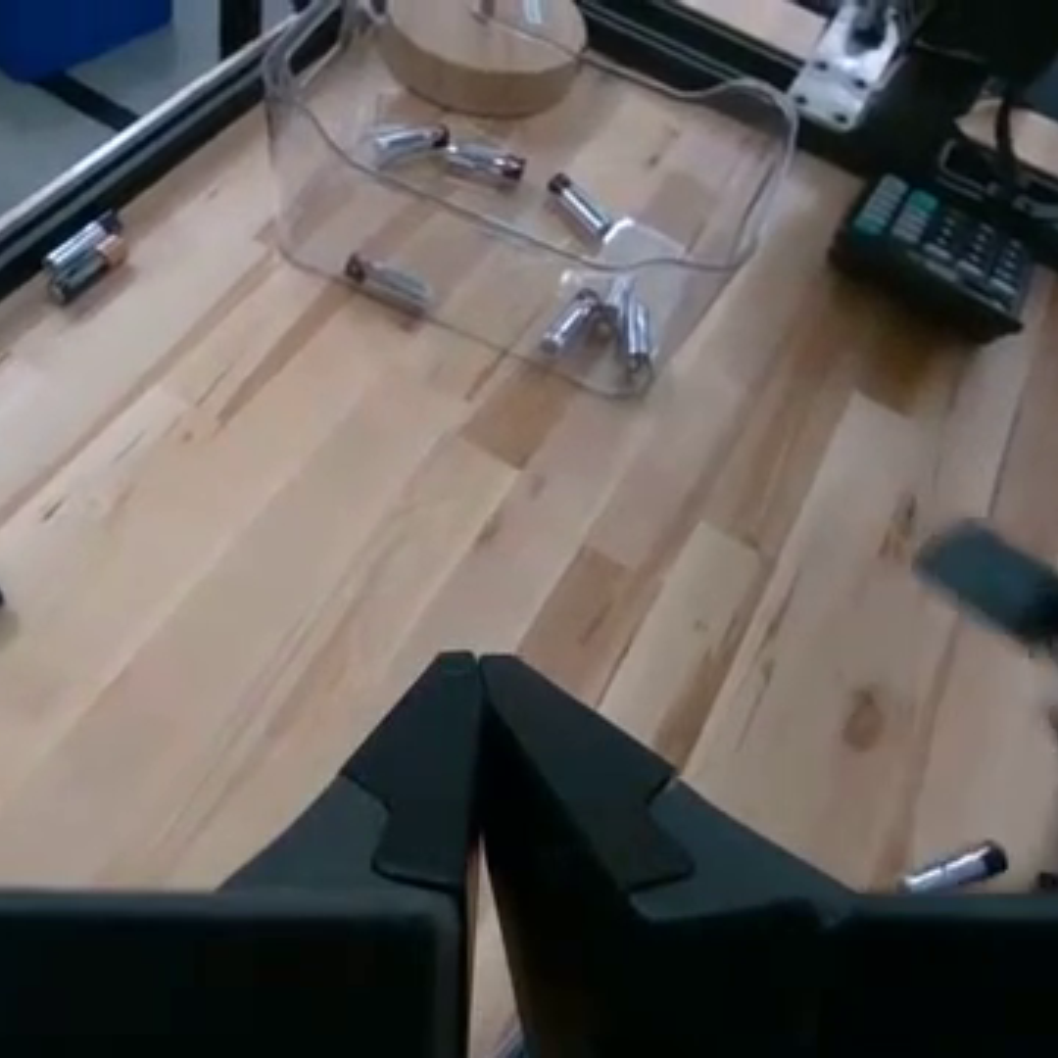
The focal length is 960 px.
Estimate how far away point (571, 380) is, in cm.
52.3
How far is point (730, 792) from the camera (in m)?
0.41
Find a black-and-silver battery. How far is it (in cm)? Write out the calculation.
Position in the image: (398, 289)
Edge pixels: (347, 262), (431, 304)
Size in pixels = sqrt((431 - 347)^2 + (304 - 262)^2) = 94 px
Physical size: about 5.3 cm
Depth = focal length * physical size / size in pixels = 960 * 5.3 / 94 = 54.1 cm
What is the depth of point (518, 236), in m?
0.58
